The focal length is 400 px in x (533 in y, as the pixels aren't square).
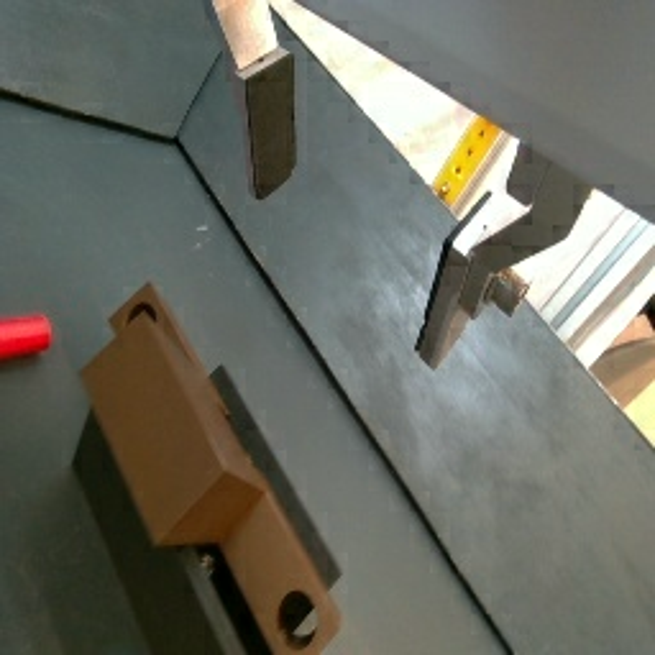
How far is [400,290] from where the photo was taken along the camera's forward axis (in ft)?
1.37

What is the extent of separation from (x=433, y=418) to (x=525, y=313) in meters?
0.13

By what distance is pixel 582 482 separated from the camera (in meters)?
0.36

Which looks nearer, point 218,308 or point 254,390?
point 254,390

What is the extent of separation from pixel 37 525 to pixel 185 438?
97 millimetres

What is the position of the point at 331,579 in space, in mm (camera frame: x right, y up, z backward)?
(6, -102, -218)

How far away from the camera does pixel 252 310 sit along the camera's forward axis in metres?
0.38

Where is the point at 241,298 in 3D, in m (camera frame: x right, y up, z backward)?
(-0.075, 0.023, -0.387)

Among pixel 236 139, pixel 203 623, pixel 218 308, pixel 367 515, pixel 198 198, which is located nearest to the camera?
pixel 203 623

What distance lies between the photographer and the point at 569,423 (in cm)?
37.5

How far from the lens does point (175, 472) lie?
139 mm

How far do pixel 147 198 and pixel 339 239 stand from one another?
0.20 meters

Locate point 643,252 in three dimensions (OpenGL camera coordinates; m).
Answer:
(0.330, 0.060, -0.405)

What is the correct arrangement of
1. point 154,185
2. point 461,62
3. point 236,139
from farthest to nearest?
1. point 236,139
2. point 154,185
3. point 461,62

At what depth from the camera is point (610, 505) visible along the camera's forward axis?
0.35 metres

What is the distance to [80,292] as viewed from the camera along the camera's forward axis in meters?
0.27

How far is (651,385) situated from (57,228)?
1792 mm

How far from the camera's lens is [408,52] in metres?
0.07

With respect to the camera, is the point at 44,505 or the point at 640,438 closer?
the point at 44,505

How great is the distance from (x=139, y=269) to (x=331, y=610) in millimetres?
241

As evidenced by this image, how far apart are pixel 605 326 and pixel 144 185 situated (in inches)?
19.47

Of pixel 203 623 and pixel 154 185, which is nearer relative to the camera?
pixel 203 623

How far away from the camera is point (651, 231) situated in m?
0.41
